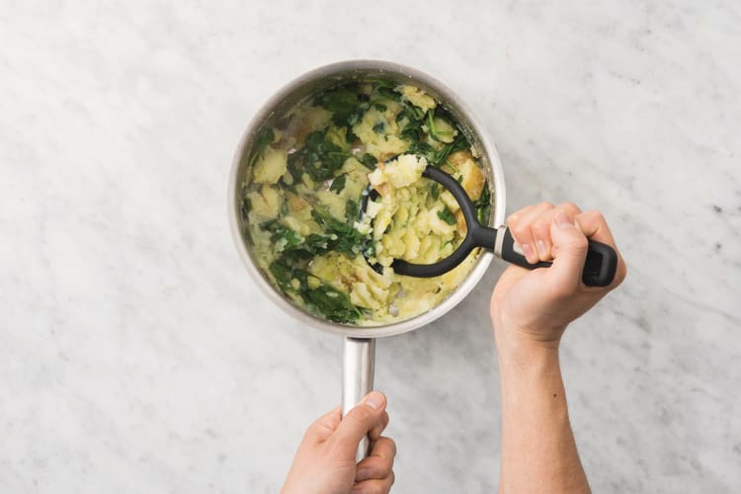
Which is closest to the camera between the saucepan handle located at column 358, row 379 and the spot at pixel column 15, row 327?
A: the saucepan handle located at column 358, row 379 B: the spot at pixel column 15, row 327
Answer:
A: the saucepan handle located at column 358, row 379
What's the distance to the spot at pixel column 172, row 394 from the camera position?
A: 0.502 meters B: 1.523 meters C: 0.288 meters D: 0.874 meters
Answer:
D: 0.874 meters
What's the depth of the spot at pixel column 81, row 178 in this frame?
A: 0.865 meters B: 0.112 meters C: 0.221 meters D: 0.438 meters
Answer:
A: 0.865 meters
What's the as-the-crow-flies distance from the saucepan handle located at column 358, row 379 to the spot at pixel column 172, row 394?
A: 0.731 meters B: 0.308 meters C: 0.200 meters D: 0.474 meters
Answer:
C: 0.200 meters
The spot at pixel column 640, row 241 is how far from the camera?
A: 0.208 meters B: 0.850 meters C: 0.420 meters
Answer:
B: 0.850 meters
